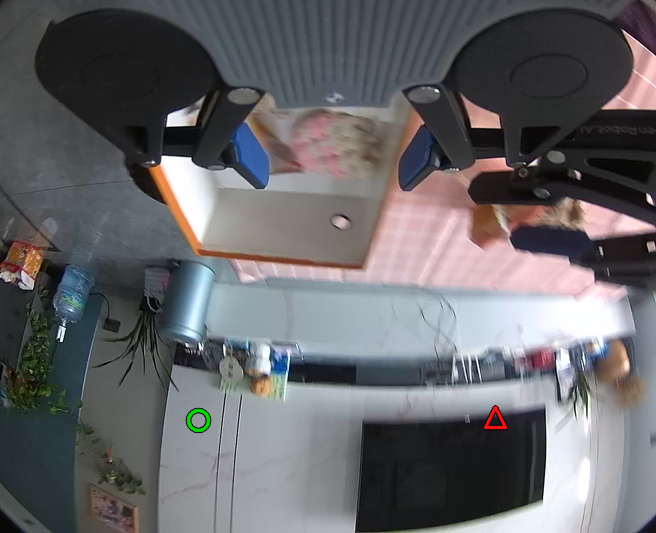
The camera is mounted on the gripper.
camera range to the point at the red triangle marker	1.43 m
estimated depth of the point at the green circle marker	1.49 m
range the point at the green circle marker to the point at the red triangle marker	1.74 m
